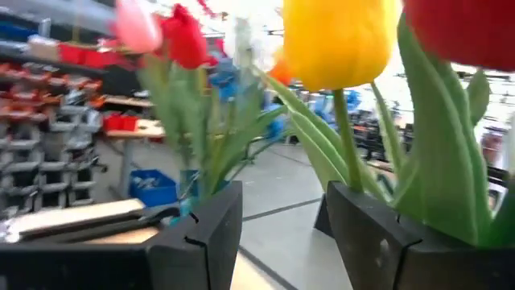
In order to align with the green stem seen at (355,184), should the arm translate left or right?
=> right
